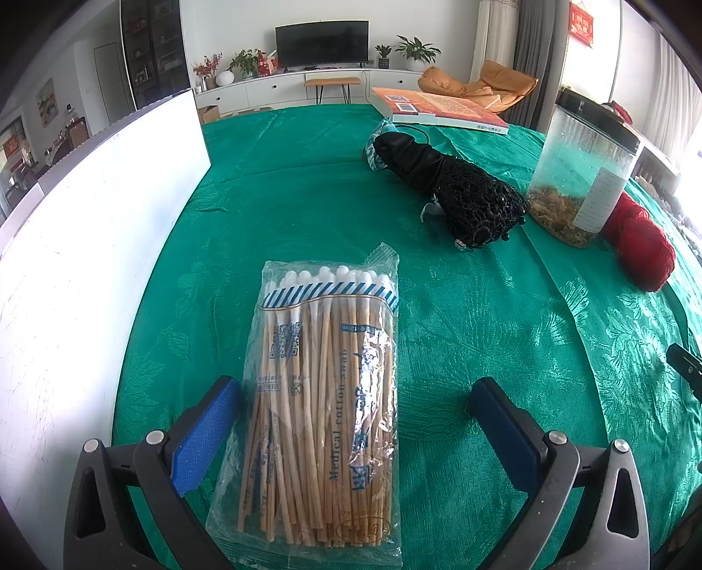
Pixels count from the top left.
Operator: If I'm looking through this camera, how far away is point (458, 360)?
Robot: 4.7 in
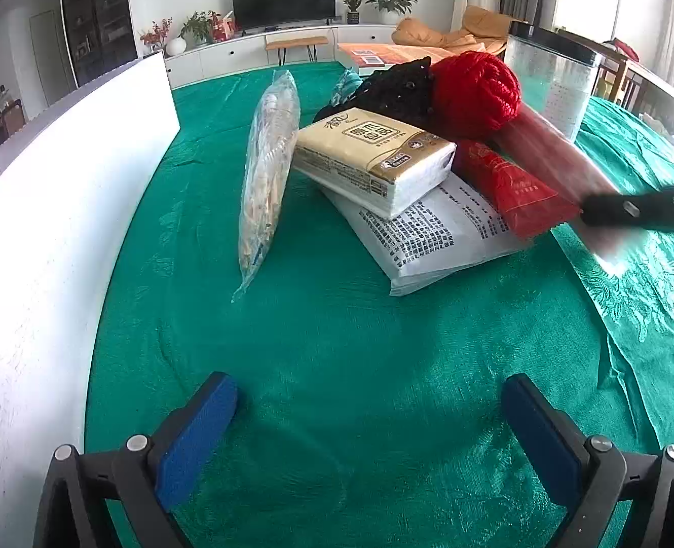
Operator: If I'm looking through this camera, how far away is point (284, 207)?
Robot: 7.2 in
